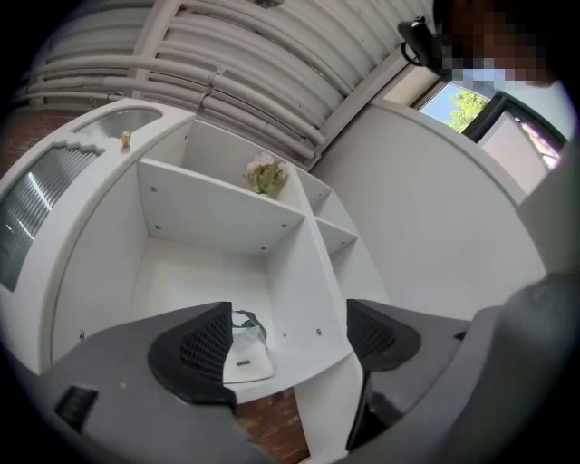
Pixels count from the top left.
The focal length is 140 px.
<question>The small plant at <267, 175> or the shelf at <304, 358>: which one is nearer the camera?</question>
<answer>The shelf is nearer.</answer>
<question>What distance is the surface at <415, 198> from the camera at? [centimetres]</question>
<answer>Its depth is about 61.1 centimetres.</answer>
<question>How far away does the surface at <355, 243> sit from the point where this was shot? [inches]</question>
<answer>21.4 inches or so.</answer>
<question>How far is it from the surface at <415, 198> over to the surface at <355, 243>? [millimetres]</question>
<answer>Roughly 501 millimetres.</answer>
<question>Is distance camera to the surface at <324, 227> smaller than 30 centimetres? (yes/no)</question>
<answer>no</answer>
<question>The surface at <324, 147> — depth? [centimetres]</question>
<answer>The surface at <324, 147> sits about 127.7 centimetres away.</answer>
